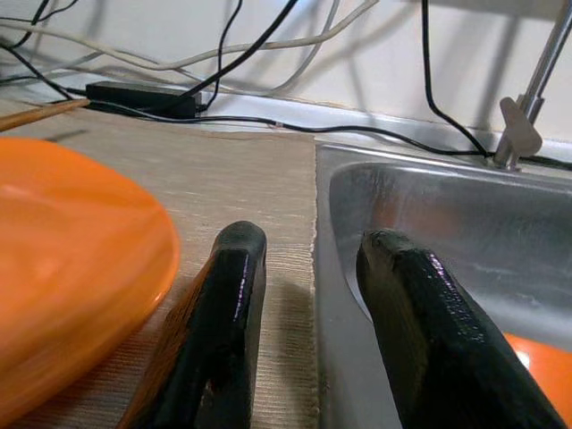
1. How far back from the plate @ (80, 240) is pixel (244, 86) along the optical axis?
34.2 centimeters
2. Estimate, in the real 3D scene, the distance from the plate @ (80, 240) to pixel (244, 86).
39.1 centimeters
3. What's the camera depth reading for pixel (112, 127)?
36.6 centimeters
